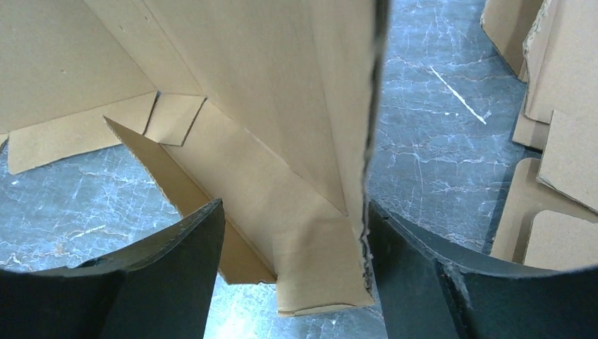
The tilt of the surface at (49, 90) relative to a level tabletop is 85 deg.
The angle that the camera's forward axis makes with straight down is 28 deg.
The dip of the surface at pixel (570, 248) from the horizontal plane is 19 deg.
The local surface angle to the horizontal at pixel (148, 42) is 84 deg.
